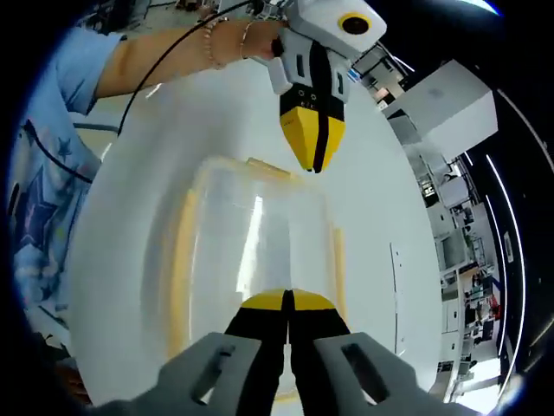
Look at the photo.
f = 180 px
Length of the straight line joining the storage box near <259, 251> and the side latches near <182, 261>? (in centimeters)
Approx. 9.0 centimeters.

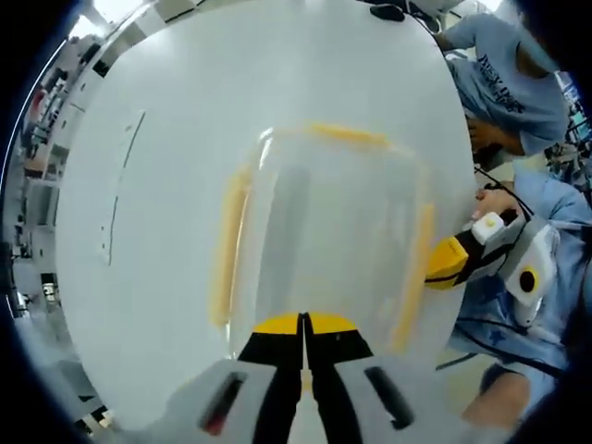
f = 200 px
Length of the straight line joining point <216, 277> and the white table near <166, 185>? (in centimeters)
Approx. 14.4 centimeters.

